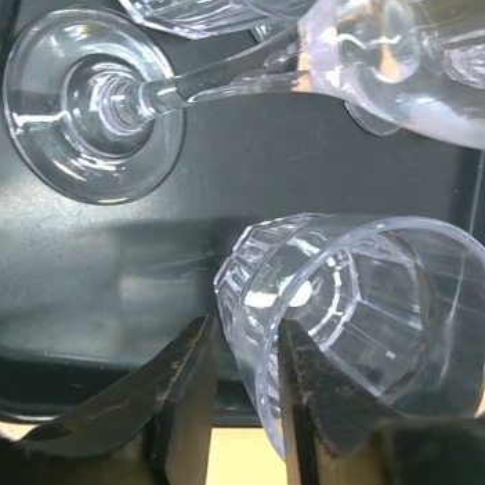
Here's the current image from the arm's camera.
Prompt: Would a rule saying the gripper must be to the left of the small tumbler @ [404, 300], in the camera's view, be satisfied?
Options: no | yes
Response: yes

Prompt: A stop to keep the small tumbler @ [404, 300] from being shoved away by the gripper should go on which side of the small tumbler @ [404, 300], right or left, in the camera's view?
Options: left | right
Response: right

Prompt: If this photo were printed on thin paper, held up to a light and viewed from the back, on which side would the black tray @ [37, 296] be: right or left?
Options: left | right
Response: right

